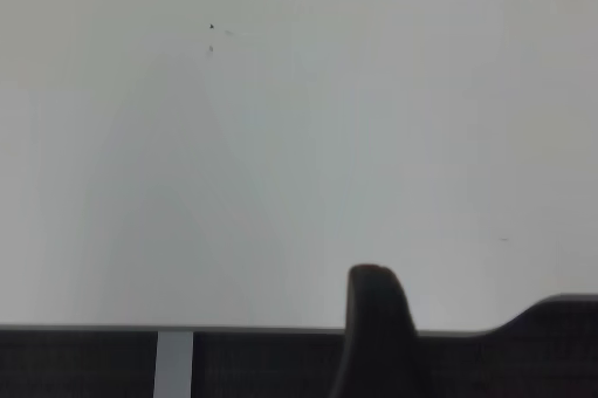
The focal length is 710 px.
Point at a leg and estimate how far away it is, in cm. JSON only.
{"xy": [174, 379], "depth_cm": 120.1}
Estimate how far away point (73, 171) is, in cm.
51.7
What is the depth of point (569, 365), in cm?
122.1
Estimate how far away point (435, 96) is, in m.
0.54
